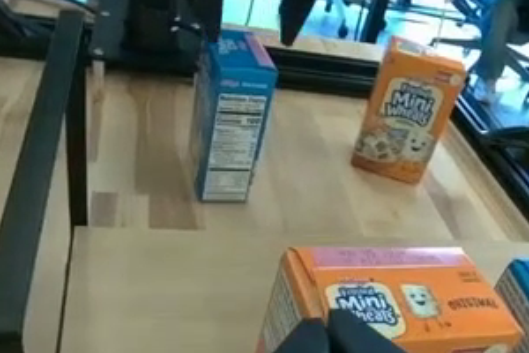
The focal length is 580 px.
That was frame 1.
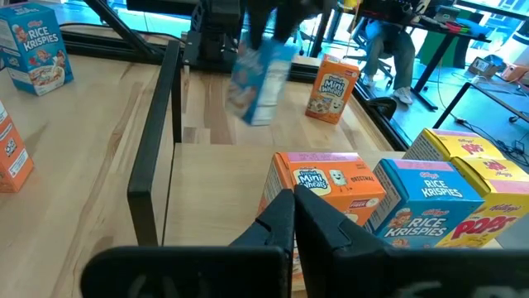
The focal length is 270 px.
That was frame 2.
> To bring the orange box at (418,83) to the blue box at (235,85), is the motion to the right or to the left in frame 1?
Left.
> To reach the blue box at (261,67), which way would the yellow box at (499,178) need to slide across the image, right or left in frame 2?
Left.
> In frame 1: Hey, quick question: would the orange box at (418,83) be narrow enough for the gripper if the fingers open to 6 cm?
Nope.
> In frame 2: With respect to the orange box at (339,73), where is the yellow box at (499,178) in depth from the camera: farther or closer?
Closer.
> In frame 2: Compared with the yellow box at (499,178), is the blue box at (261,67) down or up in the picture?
Up.
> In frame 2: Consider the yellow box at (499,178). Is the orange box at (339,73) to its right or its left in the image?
Left.
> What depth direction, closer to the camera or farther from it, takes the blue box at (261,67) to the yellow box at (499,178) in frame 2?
Closer.
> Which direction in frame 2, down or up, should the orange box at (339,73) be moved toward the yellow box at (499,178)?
Down.
